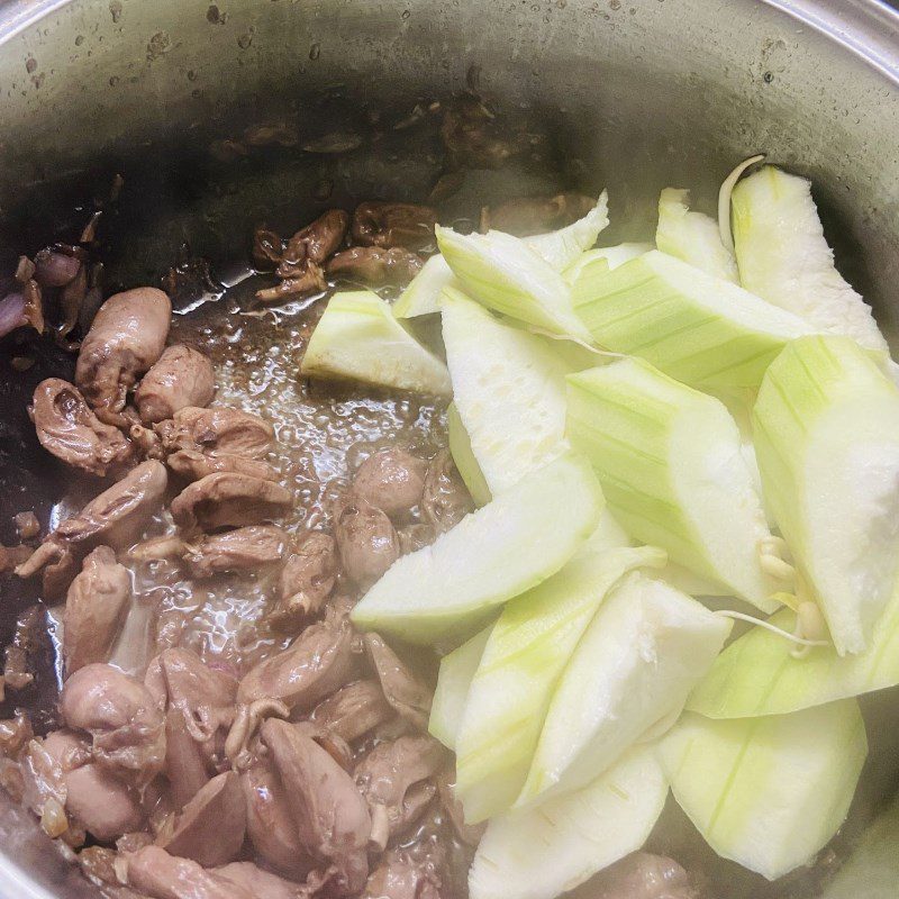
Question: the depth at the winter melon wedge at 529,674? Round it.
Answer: 29 centimeters

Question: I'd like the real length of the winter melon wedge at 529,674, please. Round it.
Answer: 7 centimeters

